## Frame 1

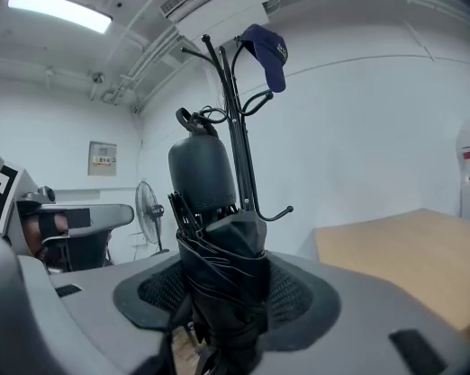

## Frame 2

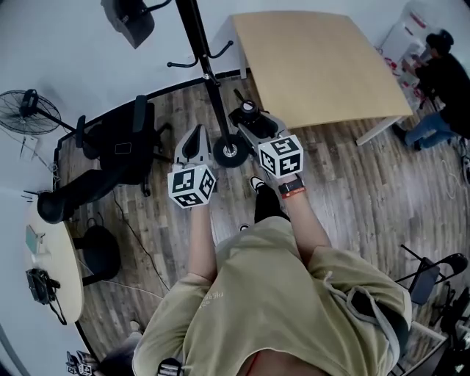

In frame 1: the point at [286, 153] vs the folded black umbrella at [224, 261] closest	The folded black umbrella at [224, 261]
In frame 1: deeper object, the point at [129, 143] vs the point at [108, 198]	The point at [129, 143]
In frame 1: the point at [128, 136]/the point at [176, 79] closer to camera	The point at [176, 79]
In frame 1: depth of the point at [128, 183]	2.02 m
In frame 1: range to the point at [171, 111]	1.84 m
